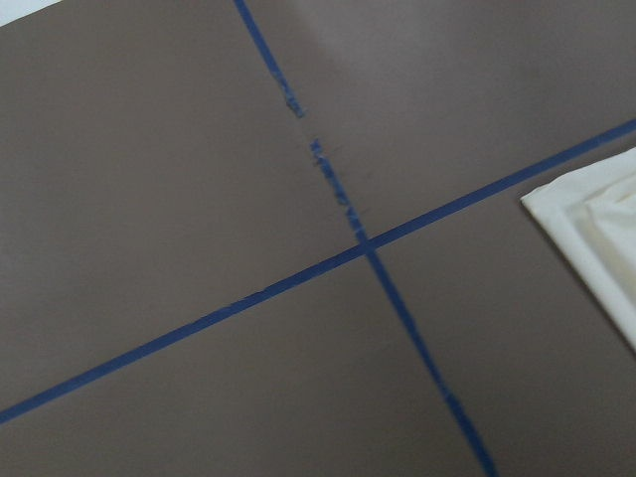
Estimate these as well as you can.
Need depth of the shirt at (x=596, y=239) from the camera. (in inches) Leave out the unit.
=> 15.3
Give me the depth of point (x=207, y=196). (in inches) Leave out the unit.
=> 17.0
Depth to point (x=62, y=270), please. (in inches) Leave out the unit.
=> 16.7
